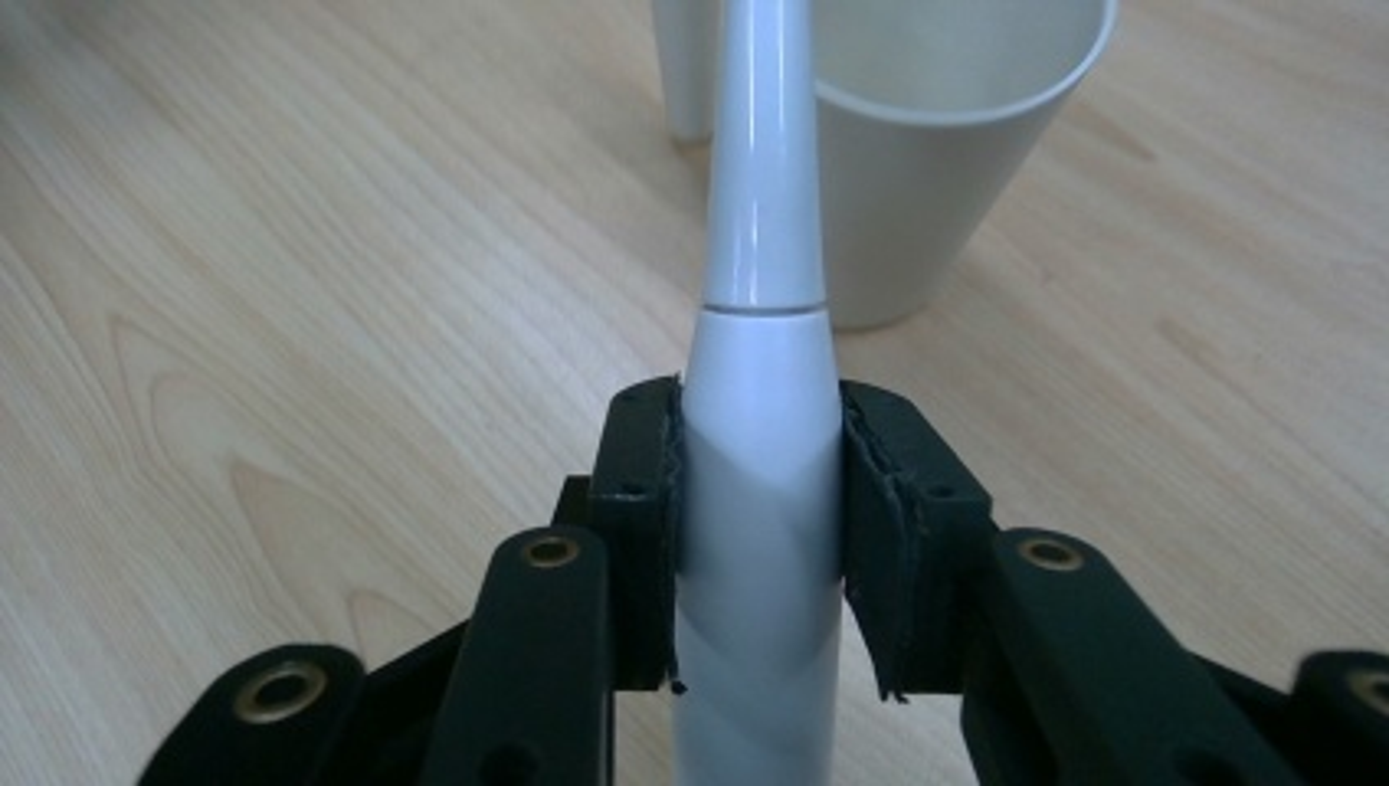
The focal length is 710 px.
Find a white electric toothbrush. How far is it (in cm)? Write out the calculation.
Position in the image: (758, 528)
Endpoints: (686, 392), (837, 392)
Span in pixels = 837 - 686 = 151 px
Physical span ≈ 1.9 cm
Distance from the camera = focal length * physical span / span in pixels = 710 * 1.9 / 151 = 8.9 cm
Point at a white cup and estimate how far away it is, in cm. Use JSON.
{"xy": [948, 73], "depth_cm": 17.7}
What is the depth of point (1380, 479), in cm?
20.1
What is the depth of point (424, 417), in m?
0.213
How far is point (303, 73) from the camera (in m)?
0.264
